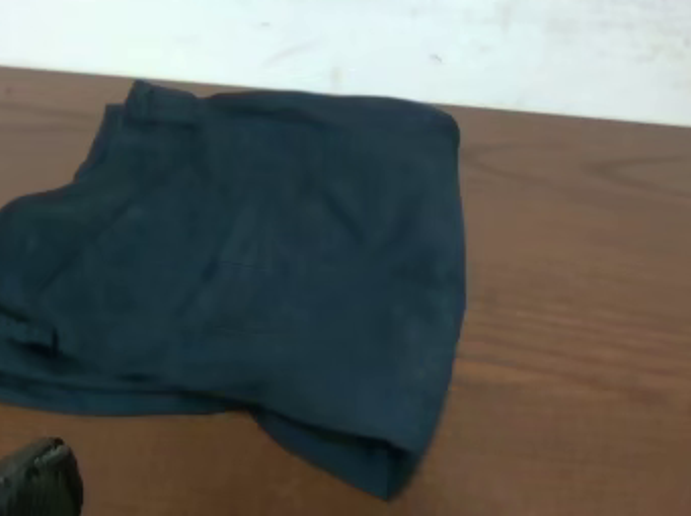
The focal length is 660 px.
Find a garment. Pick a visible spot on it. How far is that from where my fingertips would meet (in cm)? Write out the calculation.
Where the fingertips would meet: pixel (386, 470), depth ≈ 9.5 cm
Garment: pixel (227, 278), depth ≈ 33.1 cm
Forward = object depth - fingertip depth = 33.1 - 9.5 = 23.6 cm
Right of the fingertips ≈ -8.2 cm
Down from the fingertips ≈ -1.4 cm
Distance = √(forward² + right² + down²) = √(23.6² + (-8.2)² + (-1.4)²) = 25.0 cm
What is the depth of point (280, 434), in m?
0.282
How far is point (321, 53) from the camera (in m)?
0.584
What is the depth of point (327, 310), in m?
0.320
